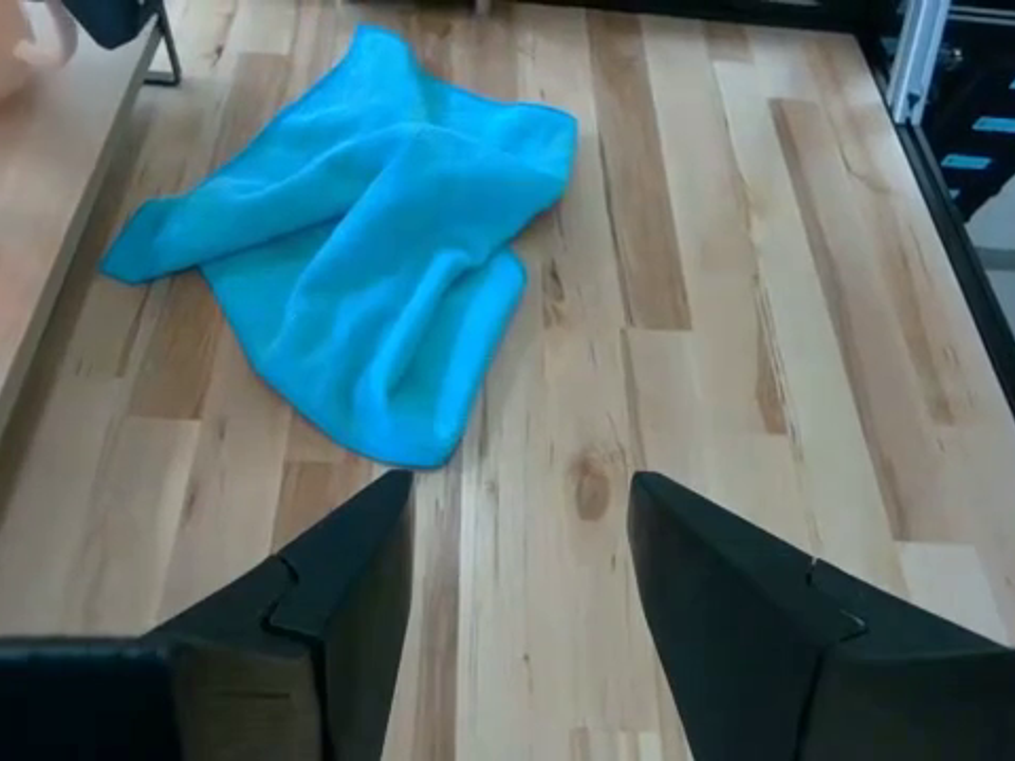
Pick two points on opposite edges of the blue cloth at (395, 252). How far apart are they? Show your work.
Real span: about 19.6 cm
Edges: (220, 171), (514, 307)
Span in pixels = sqrt((514 - 220)^2 + (307 - 171)^2) = 324 px
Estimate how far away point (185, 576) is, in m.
0.31
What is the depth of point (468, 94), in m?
0.48
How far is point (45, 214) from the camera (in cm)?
34.4
